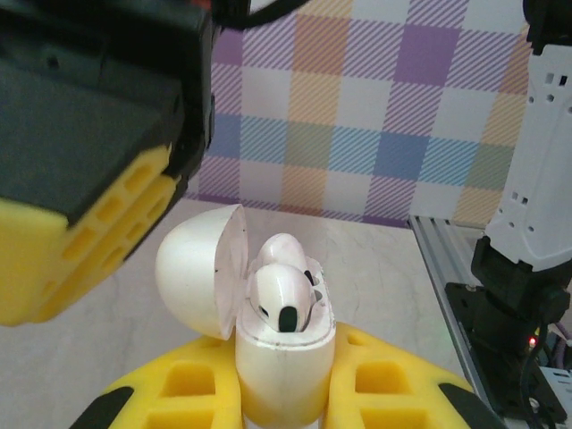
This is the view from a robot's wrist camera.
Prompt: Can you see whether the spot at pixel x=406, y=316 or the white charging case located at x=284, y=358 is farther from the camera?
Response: For the spot at pixel x=406, y=316 versus the white charging case located at x=284, y=358, the deeper object is the spot at pixel x=406, y=316.

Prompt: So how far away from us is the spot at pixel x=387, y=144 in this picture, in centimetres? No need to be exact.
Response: The distance from the camera to the spot at pixel x=387, y=144 is 65 cm.

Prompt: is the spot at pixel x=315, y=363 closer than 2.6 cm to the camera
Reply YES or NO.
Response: NO

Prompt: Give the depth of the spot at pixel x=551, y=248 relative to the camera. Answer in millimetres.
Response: In this image, the depth of the spot at pixel x=551, y=248 is roughly 317 mm.

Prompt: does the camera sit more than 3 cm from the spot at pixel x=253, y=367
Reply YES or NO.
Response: YES

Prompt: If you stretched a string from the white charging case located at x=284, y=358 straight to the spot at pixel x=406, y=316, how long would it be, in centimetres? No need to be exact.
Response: The distance separating the white charging case located at x=284, y=358 and the spot at pixel x=406, y=316 is roughly 45 cm.

